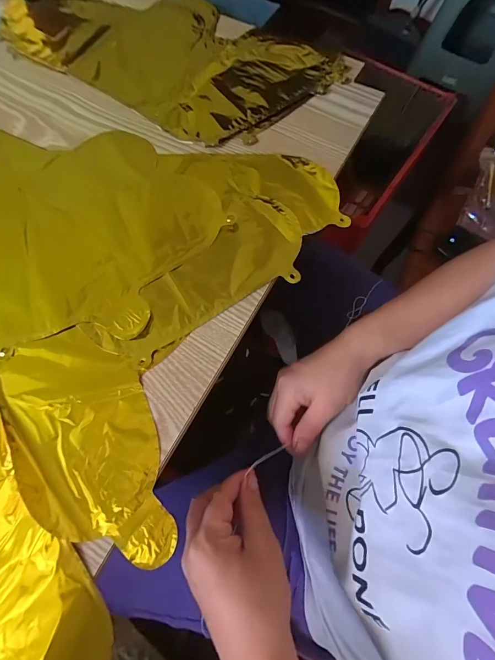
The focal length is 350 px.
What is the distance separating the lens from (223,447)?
3.214ft

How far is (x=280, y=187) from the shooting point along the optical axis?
0.36 metres

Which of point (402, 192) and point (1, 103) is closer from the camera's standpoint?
point (1, 103)

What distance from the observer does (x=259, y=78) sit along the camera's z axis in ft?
1.39

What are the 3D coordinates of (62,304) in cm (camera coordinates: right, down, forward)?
(-16.9, -2.3, 31.7)

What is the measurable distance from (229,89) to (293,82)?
0.267 feet

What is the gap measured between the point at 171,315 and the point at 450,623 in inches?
10.40

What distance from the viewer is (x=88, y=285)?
1.058 ft

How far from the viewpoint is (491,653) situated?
5.96 inches

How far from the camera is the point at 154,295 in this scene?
0.32 metres

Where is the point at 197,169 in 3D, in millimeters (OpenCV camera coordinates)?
(-55, -175, 375)

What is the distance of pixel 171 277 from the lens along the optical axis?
12.71 inches

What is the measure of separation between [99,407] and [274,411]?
0.16m

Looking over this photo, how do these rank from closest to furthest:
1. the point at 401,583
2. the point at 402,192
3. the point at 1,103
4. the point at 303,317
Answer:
1. the point at 401,583
2. the point at 1,103
3. the point at 303,317
4. the point at 402,192

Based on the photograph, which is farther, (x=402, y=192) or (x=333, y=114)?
(x=402, y=192)

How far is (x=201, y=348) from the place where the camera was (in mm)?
300

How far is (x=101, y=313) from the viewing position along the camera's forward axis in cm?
31.2

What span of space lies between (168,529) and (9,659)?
0.12m

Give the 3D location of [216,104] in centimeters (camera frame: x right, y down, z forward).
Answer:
(-3.7, -26.6, 40.6)

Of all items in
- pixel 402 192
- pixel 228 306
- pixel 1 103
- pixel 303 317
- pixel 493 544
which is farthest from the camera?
pixel 402 192

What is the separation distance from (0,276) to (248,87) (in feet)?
1.16

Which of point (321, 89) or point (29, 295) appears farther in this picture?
point (321, 89)

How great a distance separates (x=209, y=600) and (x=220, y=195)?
341mm
